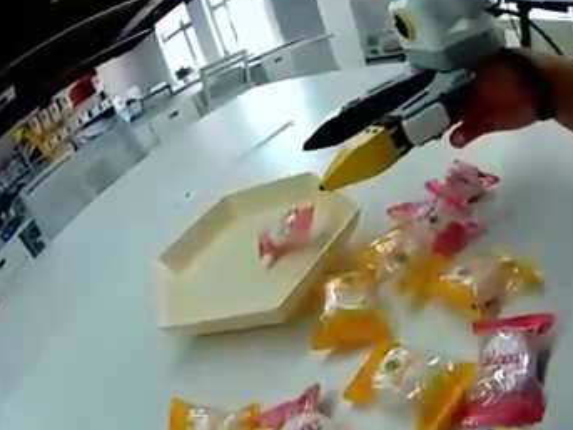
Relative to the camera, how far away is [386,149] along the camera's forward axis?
0.741 ft

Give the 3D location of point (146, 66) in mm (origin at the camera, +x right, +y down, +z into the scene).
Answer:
(-2843, -2848, 5992)

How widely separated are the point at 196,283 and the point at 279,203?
5.04 inches

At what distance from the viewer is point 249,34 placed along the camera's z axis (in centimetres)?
478.5

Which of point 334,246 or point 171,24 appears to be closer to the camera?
point 334,246

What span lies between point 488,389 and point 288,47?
10.580 feet

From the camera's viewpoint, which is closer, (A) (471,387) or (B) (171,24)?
(A) (471,387)

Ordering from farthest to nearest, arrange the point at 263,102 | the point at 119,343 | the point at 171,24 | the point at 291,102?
the point at 171,24 → the point at 263,102 → the point at 291,102 → the point at 119,343

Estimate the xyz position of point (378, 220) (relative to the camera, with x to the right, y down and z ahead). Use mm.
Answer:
(85, 4, 320)

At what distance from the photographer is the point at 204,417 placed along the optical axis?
7.46 inches

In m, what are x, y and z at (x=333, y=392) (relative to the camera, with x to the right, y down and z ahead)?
(0.024, 0.106, 0.193)

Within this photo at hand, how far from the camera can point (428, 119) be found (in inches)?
8.72

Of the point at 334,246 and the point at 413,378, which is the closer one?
the point at 413,378

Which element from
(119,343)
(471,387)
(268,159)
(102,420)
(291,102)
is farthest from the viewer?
(291,102)

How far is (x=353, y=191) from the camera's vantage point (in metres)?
0.383

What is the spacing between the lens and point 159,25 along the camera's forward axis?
5700 mm

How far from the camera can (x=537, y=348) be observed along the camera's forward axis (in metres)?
0.140

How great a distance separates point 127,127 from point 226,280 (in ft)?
3.272

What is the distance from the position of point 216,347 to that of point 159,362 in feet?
0.210

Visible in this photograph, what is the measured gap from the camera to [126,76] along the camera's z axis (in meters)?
5.864

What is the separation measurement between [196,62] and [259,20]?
150.6 centimetres

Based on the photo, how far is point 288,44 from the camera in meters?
3.131

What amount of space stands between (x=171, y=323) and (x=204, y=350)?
35 millimetres
